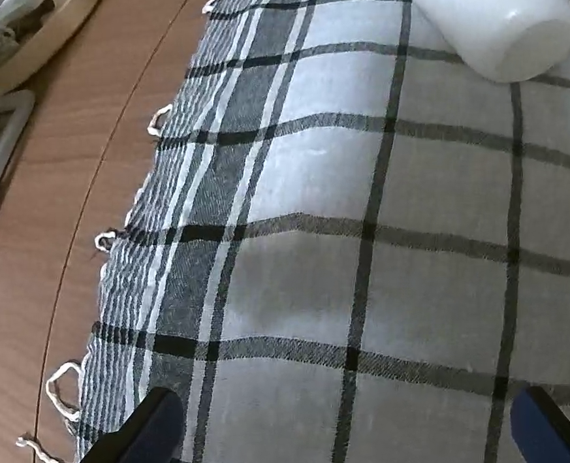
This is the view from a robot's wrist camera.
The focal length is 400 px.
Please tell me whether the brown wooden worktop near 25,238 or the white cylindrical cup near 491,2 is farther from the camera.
The brown wooden worktop is farther.
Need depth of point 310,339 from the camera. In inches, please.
Maybe 6.2 in.
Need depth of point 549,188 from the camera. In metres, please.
Point 549,188 sits about 0.151 m away.
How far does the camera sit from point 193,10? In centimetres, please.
Roughly 27.4 cm.
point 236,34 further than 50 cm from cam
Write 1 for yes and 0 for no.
0
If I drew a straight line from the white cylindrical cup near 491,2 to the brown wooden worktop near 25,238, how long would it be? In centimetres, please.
Around 30.2 cm, point to point.
